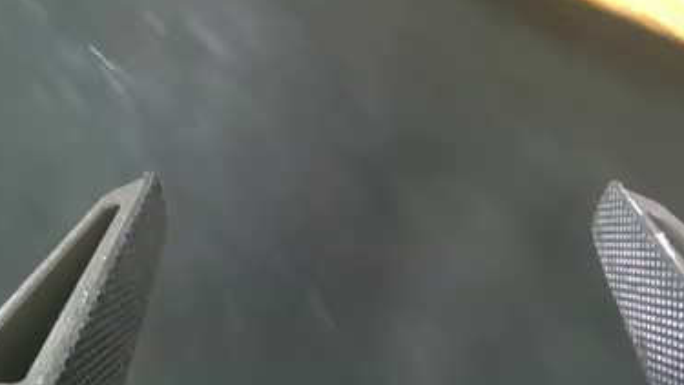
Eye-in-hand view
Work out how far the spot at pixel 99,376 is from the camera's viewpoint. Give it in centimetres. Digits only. 9.1
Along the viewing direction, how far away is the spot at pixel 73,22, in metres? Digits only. 0.334
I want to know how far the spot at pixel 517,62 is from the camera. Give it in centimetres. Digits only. 28.7
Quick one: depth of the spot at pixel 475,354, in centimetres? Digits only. 25.7
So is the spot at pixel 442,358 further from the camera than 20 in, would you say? No.
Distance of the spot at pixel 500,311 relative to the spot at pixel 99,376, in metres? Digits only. 0.202
